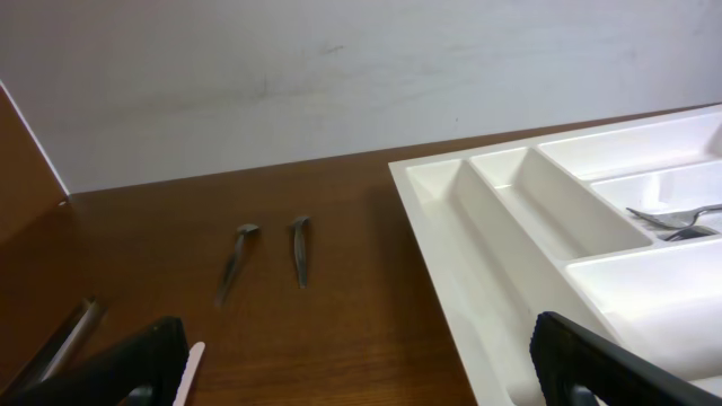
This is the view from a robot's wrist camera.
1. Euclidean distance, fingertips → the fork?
16.1 inches.
